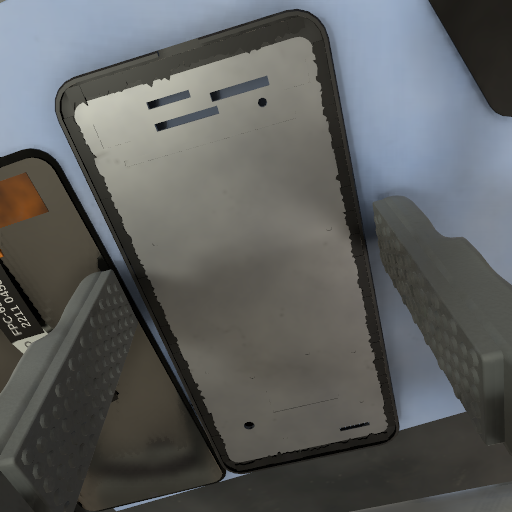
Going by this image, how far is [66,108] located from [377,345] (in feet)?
0.408

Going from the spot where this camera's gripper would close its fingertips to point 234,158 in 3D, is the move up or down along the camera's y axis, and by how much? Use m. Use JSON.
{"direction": "up", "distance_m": 0.029}

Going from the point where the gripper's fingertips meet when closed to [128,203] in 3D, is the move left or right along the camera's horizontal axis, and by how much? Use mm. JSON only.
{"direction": "left", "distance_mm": 35}

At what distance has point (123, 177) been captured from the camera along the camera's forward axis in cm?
13.0

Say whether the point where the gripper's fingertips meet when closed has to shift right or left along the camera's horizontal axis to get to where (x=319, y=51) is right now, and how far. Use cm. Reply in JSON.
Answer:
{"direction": "right", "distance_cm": 1.9}

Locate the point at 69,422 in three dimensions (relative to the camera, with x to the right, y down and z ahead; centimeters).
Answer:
(-4.1, 3.6, 9.8)

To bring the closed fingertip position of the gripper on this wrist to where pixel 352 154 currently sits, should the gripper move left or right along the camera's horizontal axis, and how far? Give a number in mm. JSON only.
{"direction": "right", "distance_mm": 32}

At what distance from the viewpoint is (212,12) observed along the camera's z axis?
117 mm

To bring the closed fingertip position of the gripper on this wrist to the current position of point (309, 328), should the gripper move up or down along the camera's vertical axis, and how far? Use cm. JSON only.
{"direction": "down", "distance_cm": 2.4}

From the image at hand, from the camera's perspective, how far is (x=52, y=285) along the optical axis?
150mm

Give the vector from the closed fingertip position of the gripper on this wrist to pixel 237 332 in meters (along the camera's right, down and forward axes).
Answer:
(-0.004, 0.025, 0.010)

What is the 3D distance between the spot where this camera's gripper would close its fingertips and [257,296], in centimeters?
1.3

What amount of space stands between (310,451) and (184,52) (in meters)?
0.155

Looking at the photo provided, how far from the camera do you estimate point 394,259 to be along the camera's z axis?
118 mm

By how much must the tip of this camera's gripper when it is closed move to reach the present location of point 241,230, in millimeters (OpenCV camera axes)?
(-2, -9, -8)

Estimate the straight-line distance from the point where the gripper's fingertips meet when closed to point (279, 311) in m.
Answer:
0.022

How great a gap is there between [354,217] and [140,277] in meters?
0.070

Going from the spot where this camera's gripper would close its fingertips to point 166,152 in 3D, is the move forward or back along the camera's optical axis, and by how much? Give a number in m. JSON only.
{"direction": "back", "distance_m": 0.019}

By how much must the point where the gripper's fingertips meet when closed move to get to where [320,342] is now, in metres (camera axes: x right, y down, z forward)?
(0.026, 0.029, 0.013)

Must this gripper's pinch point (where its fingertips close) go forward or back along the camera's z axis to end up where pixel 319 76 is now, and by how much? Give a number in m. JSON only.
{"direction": "back", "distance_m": 0.028}
